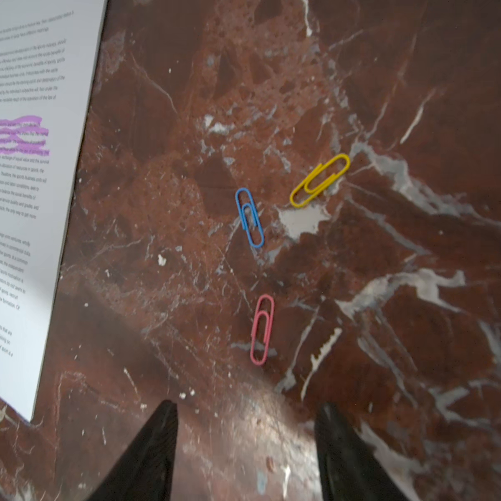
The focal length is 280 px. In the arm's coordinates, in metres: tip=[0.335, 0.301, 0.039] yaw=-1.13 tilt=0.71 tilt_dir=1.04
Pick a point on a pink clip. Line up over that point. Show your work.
Pink clip: pixel (262, 330)
Going straight down, the gripper lands at: (276, 385)
Gap right in the picture: about -0.007 m
Gap up in the picture: about 0.021 m
Picture right, in the arm's axes = (cos(yaw), sin(yaw)) = (cos(-1.13), sin(-1.13)) = (0.427, -0.904)
Picture up, in the arm's axes = (-sin(yaw), cos(yaw)) = (0.904, 0.427)
Move = gap right * picture right + gap up * picture up = -0.007 * (0.427, -0.904) + 0.021 * (0.904, 0.427) = (0.016, 0.015) m
Goal = tip + move = (0.335, 0.301) + (0.016, 0.015) = (0.351, 0.316) m
Distance to move = sqrt(0.016^2 + 0.015^2) = 0.022 m
Lined up before the move (within 0.02 m)? 0.022 >= 0.02, so no
